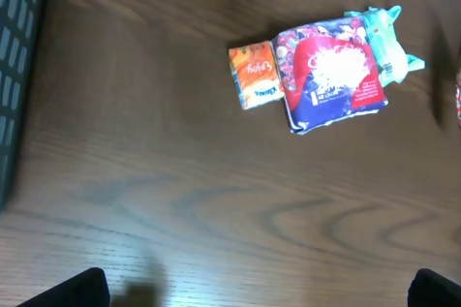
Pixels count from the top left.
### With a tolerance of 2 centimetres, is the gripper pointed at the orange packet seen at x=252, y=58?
Nope.

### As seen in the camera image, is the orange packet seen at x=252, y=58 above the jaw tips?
Yep.

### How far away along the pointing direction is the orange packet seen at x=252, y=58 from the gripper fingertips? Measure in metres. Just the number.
0.338

